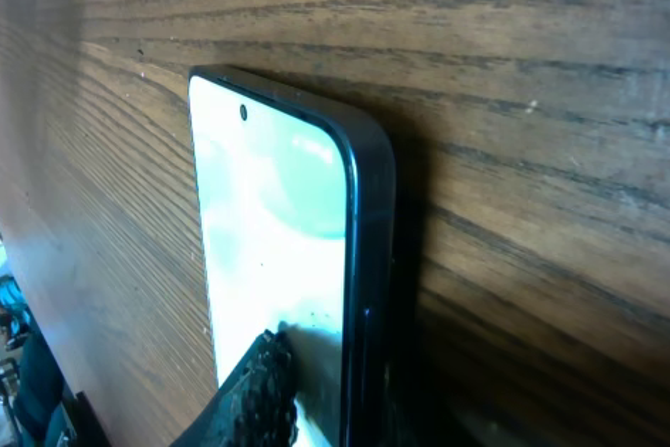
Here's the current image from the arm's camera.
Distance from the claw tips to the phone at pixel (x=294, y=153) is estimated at four centimetres.
